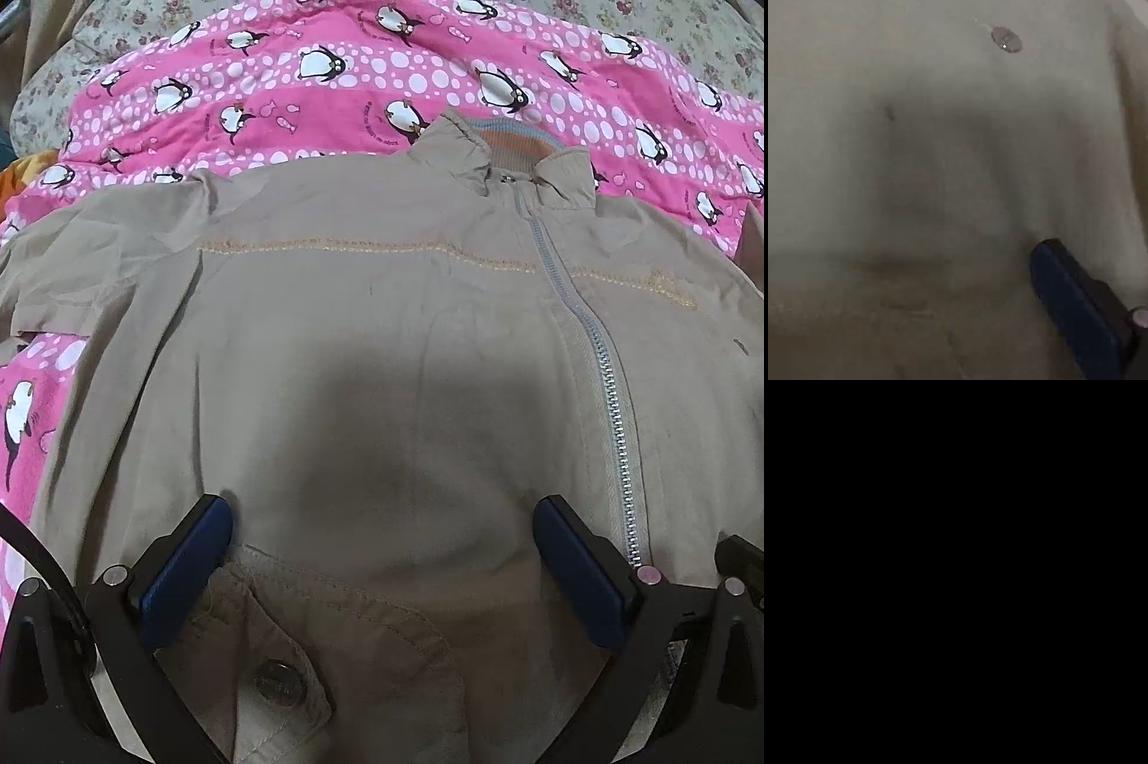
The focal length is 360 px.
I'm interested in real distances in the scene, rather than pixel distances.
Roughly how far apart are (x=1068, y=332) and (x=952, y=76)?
97mm

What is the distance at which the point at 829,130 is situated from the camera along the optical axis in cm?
11.2

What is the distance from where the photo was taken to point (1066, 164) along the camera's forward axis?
12.6cm

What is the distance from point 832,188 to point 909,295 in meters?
0.041

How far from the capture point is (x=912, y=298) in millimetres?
100

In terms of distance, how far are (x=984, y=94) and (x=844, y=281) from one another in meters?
0.082

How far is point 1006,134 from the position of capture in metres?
0.125

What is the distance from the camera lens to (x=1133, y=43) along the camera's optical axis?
0.134 meters

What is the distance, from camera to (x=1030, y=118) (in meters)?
0.130

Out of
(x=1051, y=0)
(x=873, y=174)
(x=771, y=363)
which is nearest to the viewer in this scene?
(x=771, y=363)

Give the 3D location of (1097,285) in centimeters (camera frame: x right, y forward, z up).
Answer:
(3.8, 8.8, -2.6)

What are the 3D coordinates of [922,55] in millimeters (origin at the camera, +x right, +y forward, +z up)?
(-13, 131, 53)

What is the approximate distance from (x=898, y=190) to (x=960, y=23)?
82mm

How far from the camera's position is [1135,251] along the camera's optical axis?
118 millimetres

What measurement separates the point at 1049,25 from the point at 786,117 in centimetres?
12.7

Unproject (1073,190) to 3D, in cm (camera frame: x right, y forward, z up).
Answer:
(4.1, 12.3, -0.1)

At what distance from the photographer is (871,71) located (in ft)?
0.405

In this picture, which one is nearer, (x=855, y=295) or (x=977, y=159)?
(x=855, y=295)

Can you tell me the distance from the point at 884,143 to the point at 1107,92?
0.099 meters

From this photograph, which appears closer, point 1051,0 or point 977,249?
point 977,249

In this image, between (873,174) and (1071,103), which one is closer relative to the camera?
(873,174)

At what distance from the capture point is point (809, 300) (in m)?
0.093

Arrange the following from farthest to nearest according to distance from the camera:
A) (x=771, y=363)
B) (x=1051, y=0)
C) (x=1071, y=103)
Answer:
1. (x=1051, y=0)
2. (x=1071, y=103)
3. (x=771, y=363)
